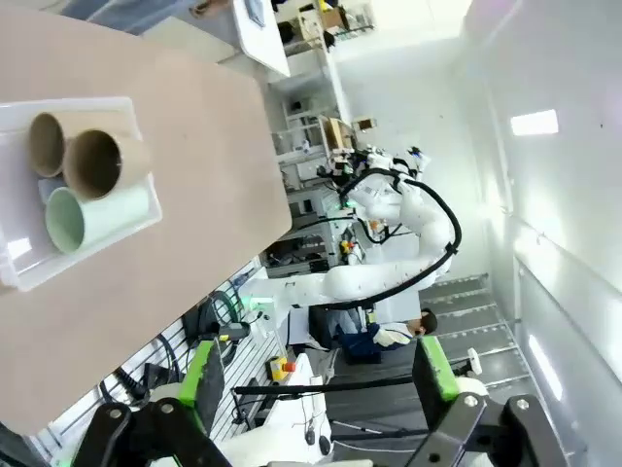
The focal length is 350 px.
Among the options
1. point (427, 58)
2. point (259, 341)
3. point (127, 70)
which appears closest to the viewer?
point (127, 70)

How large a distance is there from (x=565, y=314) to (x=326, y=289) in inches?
108.24

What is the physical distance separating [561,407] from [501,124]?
3077 mm

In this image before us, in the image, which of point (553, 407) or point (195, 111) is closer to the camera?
point (195, 111)

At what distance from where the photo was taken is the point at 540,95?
2279 millimetres

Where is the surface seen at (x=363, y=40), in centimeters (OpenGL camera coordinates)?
(67.7, 250.4, -394.6)

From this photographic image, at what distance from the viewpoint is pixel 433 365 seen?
109 millimetres

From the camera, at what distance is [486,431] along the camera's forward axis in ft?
0.27

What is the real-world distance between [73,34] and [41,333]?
487 millimetres

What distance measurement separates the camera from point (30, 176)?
0.37 m

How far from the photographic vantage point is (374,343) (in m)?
3.33

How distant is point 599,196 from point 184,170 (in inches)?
96.97

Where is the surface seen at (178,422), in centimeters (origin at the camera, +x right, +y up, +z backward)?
(-4.0, -5.5, -9.1)

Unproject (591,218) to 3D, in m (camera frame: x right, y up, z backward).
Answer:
(2.017, 0.144, -1.955)

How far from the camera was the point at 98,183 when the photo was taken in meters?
0.41

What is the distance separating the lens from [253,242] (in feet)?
3.32

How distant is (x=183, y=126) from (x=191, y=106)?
0.255ft

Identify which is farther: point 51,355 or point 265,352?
point 265,352

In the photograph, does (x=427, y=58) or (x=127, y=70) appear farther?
(x=427, y=58)

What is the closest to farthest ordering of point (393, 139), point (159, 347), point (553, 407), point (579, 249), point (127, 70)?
point (127, 70), point (159, 347), point (579, 249), point (553, 407), point (393, 139)

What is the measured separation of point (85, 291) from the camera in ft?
1.46

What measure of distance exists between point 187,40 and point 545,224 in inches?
134.63

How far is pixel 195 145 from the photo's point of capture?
2.599ft
